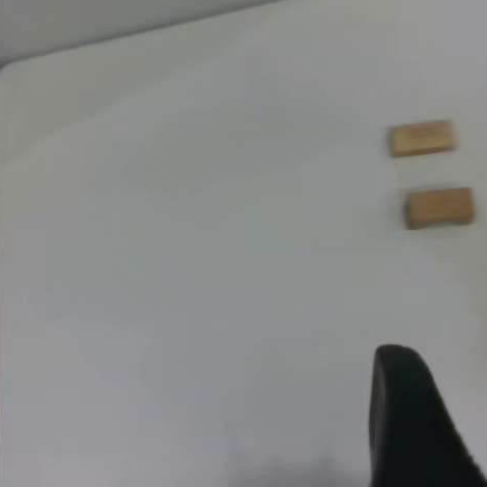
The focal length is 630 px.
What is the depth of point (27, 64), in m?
0.769
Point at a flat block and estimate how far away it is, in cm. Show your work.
Pixel: (422, 139)
Endpoints: (389, 143), (454, 134)
Span in pixels = sqrt((454 - 389)^2 + (143 - 134)^2) = 66 px
Actual span ≈ 6.4 cm
Depth = focal length * actual span / span in pixels = 630 * 6.4 / 66 = 61.1 cm
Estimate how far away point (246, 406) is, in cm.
61.2
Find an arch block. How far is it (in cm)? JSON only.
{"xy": [439, 206], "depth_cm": 61.1}
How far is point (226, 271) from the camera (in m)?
0.656
